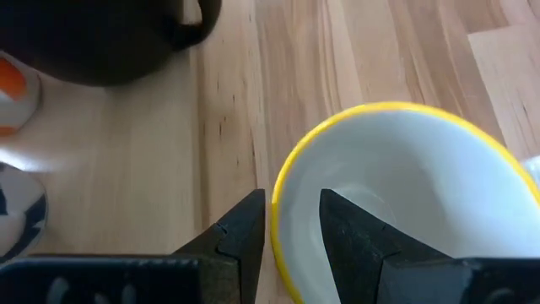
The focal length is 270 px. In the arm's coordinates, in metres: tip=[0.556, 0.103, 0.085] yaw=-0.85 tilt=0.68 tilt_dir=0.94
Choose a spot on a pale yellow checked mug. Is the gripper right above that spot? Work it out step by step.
Pale yellow checked mug: at (413, 164)
Where the gripper would land: (297, 202)
Error right in the image ≈ 0.048 m
Error up in the image ≈ 0.015 m
Image right, in the arm's axes = (cos(yaw), sin(yaw)) = (cos(-0.85), sin(-0.85)) = (0.660, -0.751)
Image up, in the arm's axes = (-sin(yaw), cos(yaw)) = (0.751, 0.660)
Move = error right * image right + error up * image up = 0.048 * (0.660, -0.751) + 0.015 * (0.751, 0.660) = (0.043, -0.026) m
Target = tip + move = (0.556, 0.103) + (0.043, -0.026) = (0.599, 0.077) m
Distance to move = sqrt(0.043^2 + (-0.026)^2) = 0.050 m
Lined up (within 0.02 m)? 0.050 >= 0.02, so no
